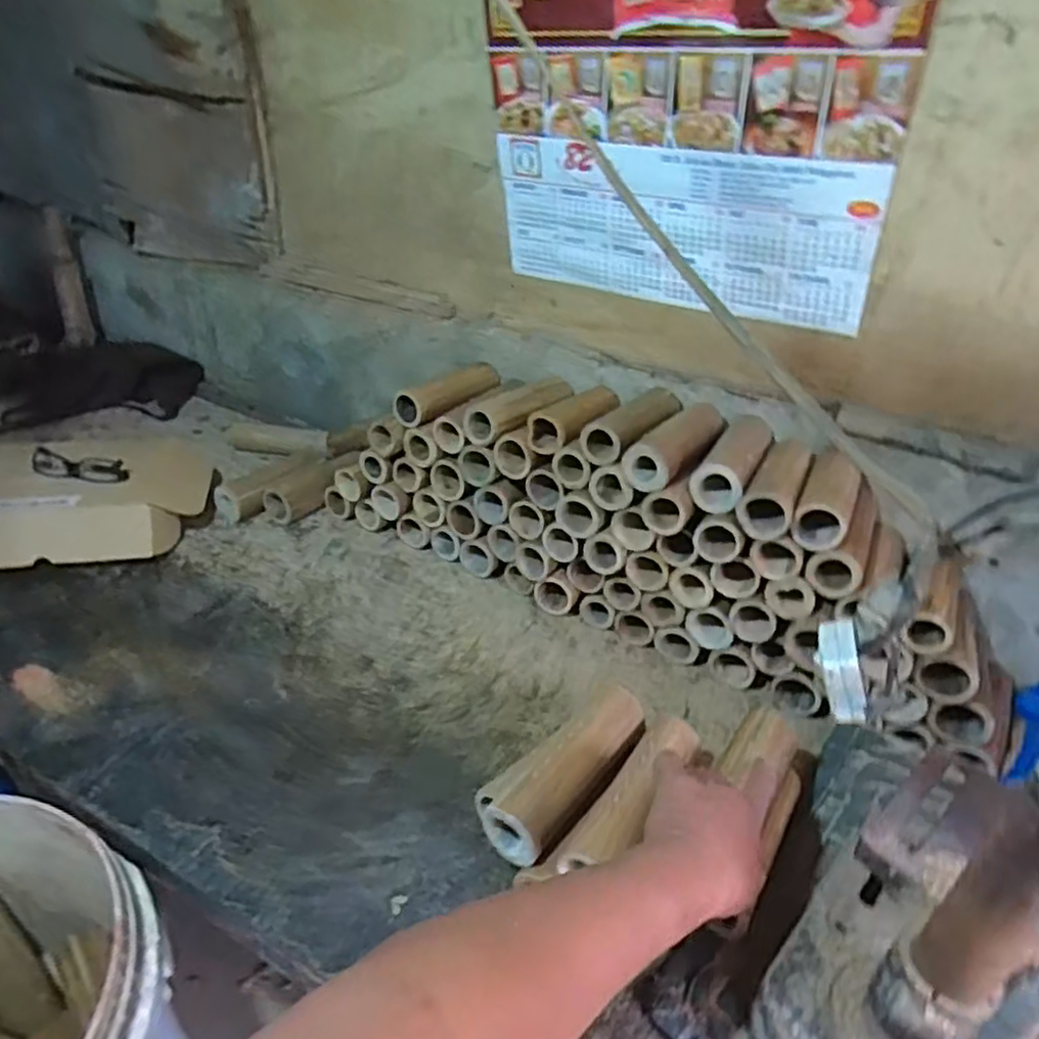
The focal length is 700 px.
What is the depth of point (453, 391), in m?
0.970
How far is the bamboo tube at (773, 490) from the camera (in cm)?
80.4
